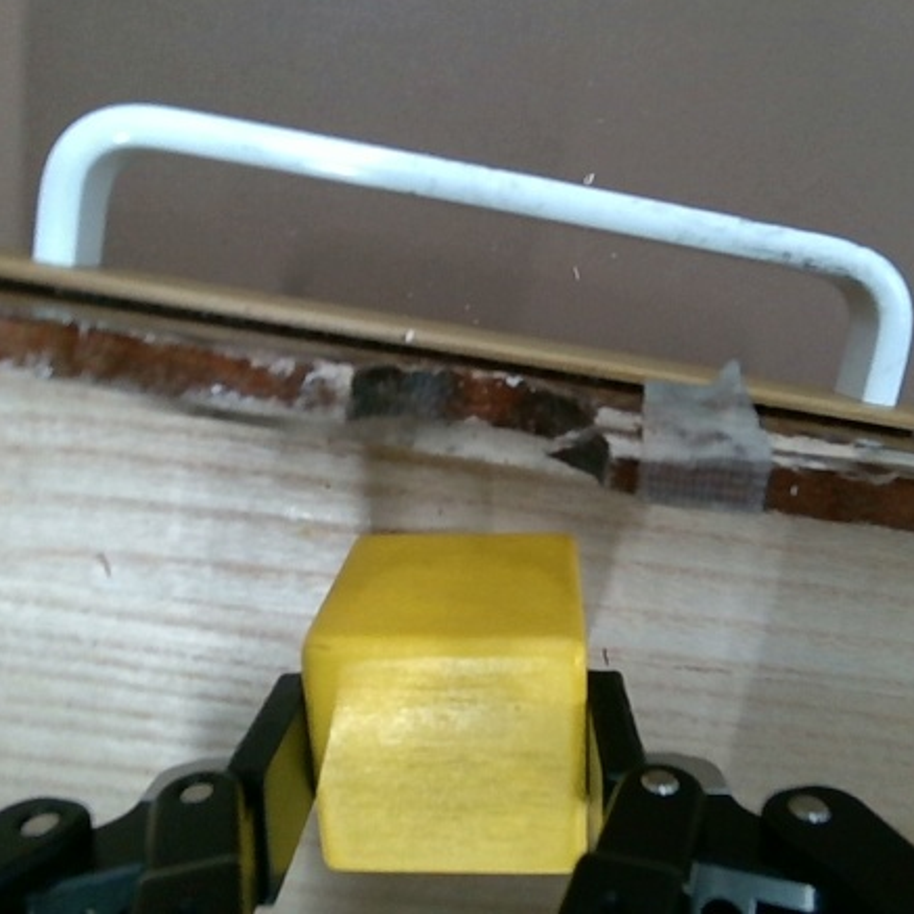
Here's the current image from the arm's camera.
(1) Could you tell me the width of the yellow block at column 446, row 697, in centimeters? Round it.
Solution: 5 centimeters.
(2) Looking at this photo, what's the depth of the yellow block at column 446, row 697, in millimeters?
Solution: 142 millimeters.
